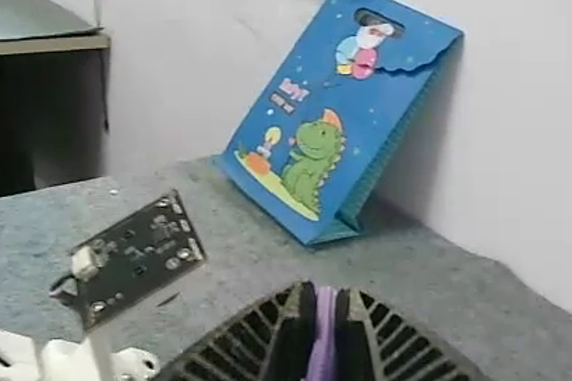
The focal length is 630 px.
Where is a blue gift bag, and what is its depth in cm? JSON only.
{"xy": [310, 150], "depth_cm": 69.4}
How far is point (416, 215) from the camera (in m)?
0.73
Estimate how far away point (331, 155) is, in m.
0.67
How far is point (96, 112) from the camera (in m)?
1.45
